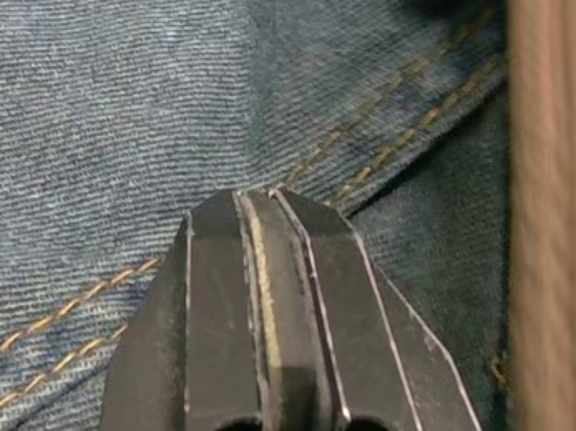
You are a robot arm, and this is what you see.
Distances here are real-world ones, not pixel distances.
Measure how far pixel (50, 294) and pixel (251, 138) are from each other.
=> 37 mm
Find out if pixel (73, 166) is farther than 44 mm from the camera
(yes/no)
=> yes
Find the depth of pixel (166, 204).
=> 96 mm
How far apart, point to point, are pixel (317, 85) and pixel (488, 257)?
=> 35 mm
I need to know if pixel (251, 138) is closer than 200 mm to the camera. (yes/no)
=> yes
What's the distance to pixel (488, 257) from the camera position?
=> 88 mm
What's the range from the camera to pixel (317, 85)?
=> 101 mm
